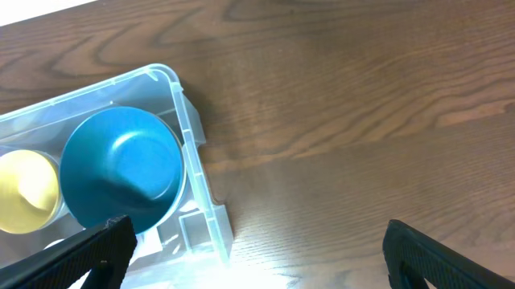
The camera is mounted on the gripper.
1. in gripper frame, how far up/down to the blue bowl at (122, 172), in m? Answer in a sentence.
For the arm to point straight at the blue bowl at (122, 172), its up/down shift in the gripper frame is 0.133 m down.
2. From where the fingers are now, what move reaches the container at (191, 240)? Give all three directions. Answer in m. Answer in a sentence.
Your fingertips get to the container at (191, 240) if you move the hand 0.102 m to the left, 0.240 m down and 0.238 m forward.
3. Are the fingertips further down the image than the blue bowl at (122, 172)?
Yes.
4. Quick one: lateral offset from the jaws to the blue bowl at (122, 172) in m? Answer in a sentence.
The TCP must translate sideways to align with the blue bowl at (122, 172), by 0.203 m to the left.
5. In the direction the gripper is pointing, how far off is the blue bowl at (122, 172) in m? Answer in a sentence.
Projected onto the approach axis, the distance from the fingertips to the blue bowl at (122, 172) comes to 0.268 m.
